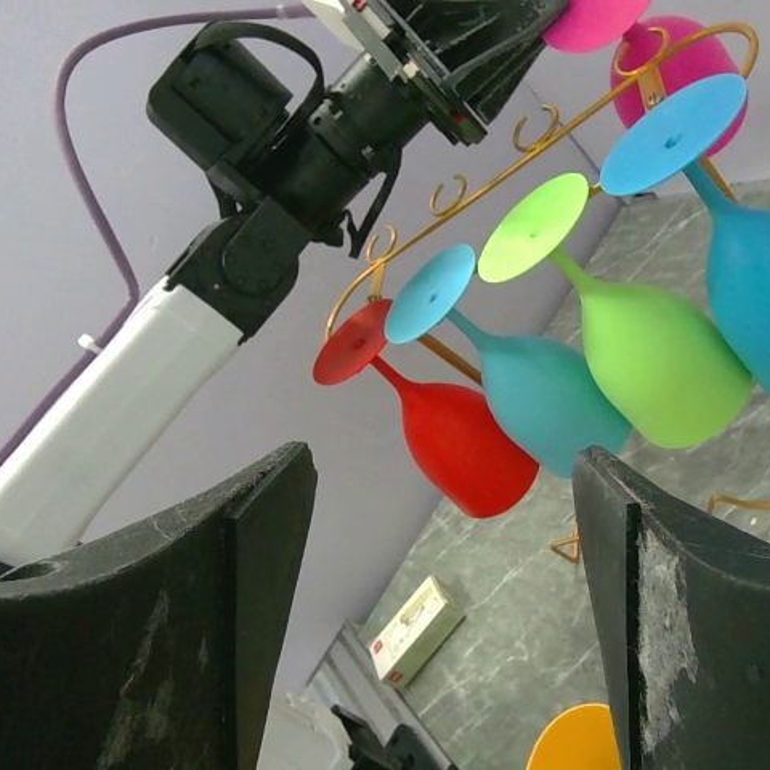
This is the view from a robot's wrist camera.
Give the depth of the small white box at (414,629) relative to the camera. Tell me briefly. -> The camera is 679 mm from the small white box at (414,629).
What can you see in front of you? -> Colourful plastic-looking goblets hang upside down from a gold metal rack above a grey marble-patterned surface, with a black and white robot arm reaching in from the left.
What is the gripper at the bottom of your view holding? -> Nothing; its jaws are open.
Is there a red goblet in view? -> Yes, there is a red goblet hanging from the rack.
